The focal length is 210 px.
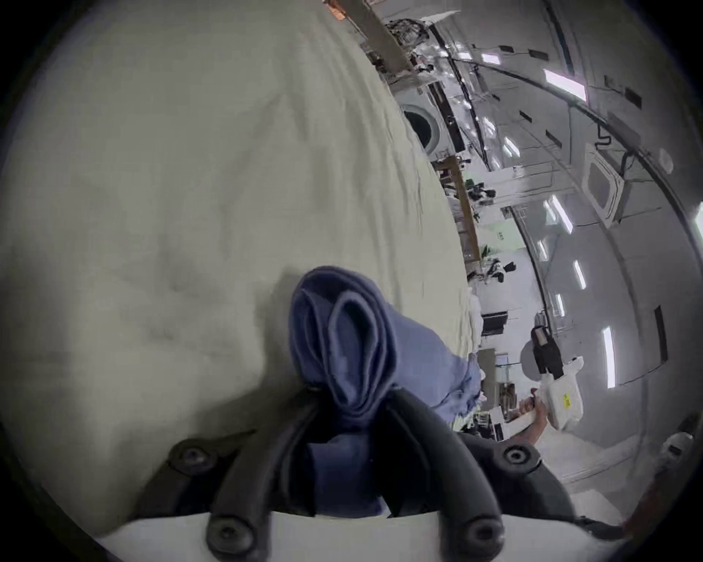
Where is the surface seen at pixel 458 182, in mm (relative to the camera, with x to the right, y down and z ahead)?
(891, -833, 1479)

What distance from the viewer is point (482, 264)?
156.10 inches

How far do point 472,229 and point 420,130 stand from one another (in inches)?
46.66

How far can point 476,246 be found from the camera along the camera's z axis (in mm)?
2112

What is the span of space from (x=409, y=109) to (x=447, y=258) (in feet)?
3.826

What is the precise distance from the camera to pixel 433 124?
1092 mm

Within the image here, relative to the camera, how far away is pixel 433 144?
4.049 ft

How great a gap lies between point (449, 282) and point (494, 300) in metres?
5.117

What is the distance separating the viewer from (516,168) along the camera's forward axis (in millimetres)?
4806

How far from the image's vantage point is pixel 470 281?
4.095m

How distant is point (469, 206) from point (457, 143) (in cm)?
66.1

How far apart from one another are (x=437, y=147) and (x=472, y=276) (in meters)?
3.540

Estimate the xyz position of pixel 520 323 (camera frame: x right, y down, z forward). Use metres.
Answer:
(6.642, 1.663, 6.397)

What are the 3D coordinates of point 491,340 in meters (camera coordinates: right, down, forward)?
(5.589, 2.368, 6.916)

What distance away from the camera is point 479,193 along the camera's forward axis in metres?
3.715

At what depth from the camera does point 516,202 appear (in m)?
5.361

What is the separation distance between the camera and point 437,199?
2.312 feet
